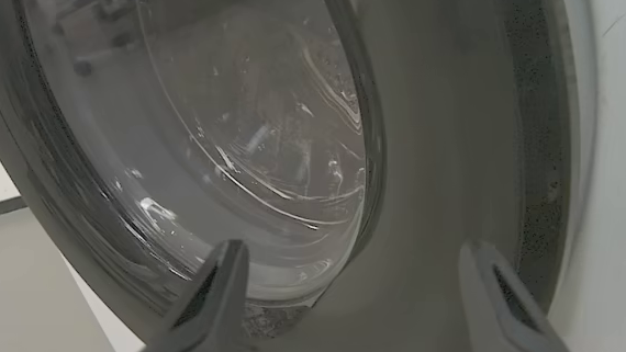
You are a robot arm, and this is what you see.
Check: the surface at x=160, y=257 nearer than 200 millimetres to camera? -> no
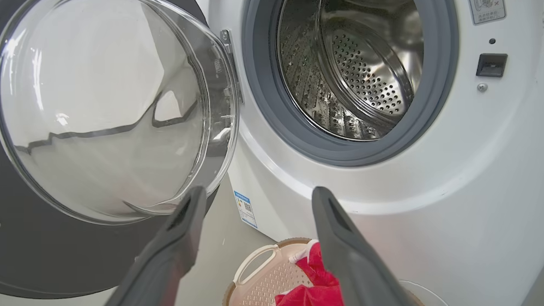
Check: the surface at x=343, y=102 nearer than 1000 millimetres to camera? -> yes
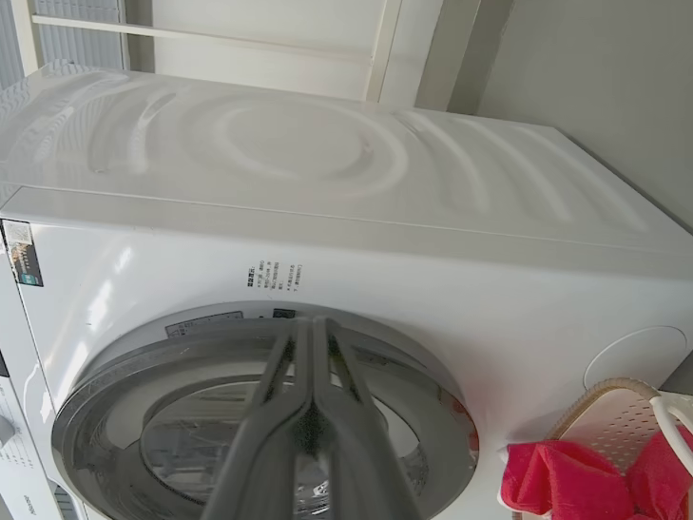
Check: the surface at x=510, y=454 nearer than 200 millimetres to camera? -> no
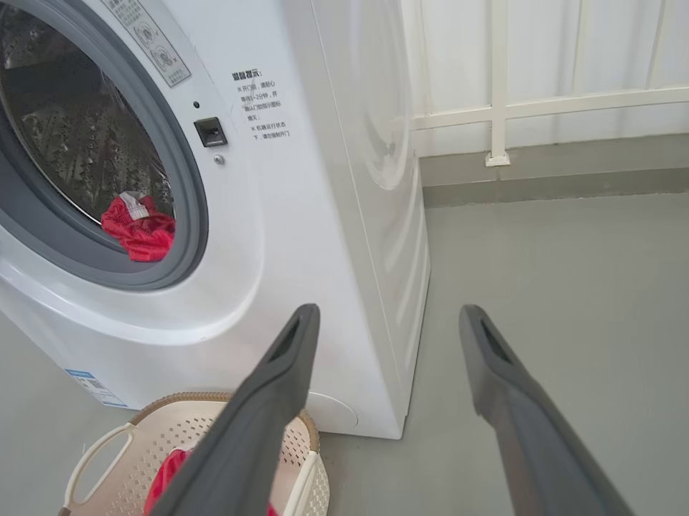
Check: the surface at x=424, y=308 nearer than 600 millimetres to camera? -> no
